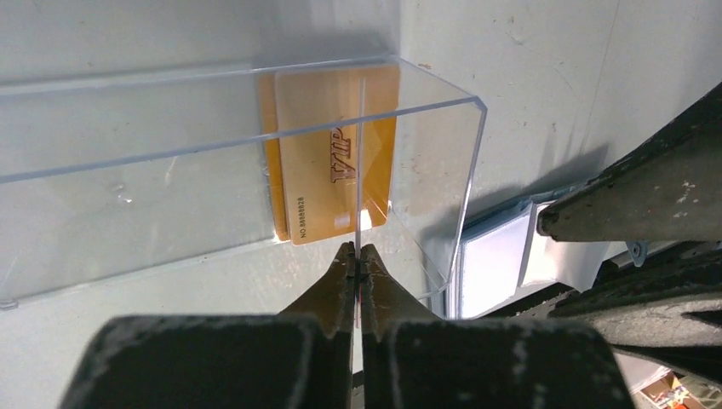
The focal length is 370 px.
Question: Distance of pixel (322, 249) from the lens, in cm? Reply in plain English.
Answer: 21.5 centimeters from the camera.

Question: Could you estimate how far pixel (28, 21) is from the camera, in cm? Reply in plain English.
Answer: Close to 11.3 centimeters.

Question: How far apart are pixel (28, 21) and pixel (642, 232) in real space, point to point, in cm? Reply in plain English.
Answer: The distance is about 21.0 centimeters.

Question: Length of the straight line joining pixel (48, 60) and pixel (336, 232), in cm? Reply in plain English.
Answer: Roughly 13.0 centimeters.

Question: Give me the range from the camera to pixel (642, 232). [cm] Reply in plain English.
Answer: Close to 12.4 centimeters.

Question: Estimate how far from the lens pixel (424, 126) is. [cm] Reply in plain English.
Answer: Somewhere near 19.4 centimeters.

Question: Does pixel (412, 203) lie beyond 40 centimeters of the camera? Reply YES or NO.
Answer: NO

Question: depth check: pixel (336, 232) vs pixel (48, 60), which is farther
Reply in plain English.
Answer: Pixel (336, 232) lies farther out.

